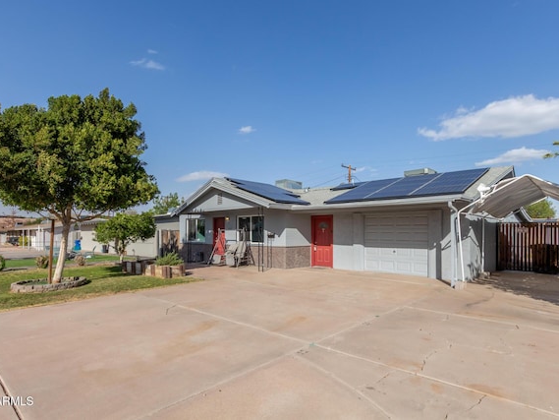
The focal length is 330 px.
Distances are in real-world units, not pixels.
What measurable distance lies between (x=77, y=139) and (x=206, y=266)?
822 centimetres

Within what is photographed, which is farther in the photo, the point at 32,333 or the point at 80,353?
the point at 32,333

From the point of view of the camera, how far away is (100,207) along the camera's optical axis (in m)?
10.5

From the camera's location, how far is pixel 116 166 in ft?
32.4

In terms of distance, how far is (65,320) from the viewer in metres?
6.64

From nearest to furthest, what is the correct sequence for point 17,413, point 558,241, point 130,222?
point 17,413 → point 558,241 → point 130,222

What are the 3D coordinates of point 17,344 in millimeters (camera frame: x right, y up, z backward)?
(-4120, -2117, -5239)

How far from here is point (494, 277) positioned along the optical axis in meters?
12.3

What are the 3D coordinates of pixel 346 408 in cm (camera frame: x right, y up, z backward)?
(66, -196, -331)

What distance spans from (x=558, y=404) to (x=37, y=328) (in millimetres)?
7761

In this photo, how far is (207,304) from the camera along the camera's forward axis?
788cm

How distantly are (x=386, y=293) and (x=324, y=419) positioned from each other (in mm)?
6374

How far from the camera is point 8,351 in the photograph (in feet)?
16.2

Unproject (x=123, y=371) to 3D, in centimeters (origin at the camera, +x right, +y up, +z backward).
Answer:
(-198, -204, -423)

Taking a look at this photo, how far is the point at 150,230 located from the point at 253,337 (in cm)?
1481

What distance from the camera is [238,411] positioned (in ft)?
10.7

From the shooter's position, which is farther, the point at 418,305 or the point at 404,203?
the point at 404,203

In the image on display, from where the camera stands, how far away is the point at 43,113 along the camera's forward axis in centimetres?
945

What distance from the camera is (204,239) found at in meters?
18.0

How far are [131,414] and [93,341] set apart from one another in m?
2.59

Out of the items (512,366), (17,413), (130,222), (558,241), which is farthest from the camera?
(130,222)

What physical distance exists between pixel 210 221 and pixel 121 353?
42.3 ft

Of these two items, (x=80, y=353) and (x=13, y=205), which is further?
(x=13, y=205)
